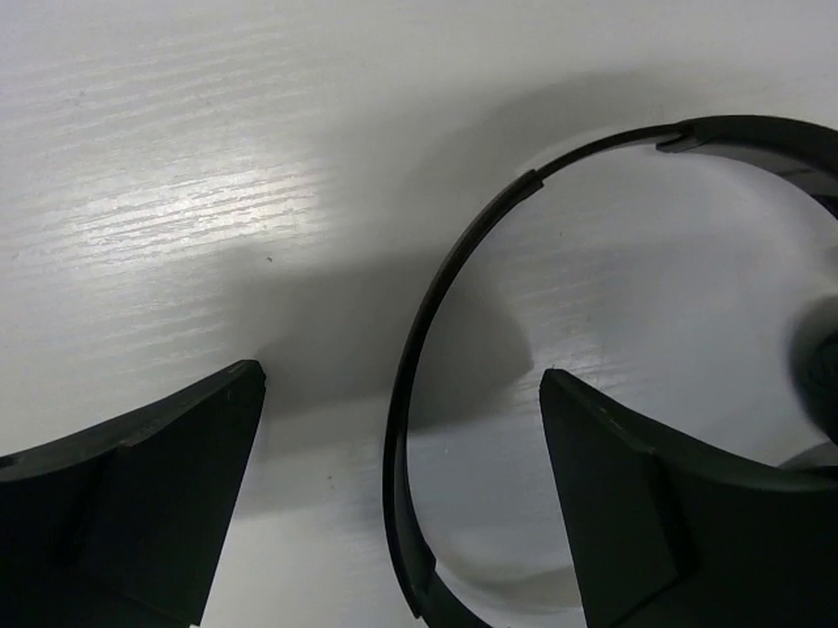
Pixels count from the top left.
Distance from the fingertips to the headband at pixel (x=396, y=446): two centimetres.
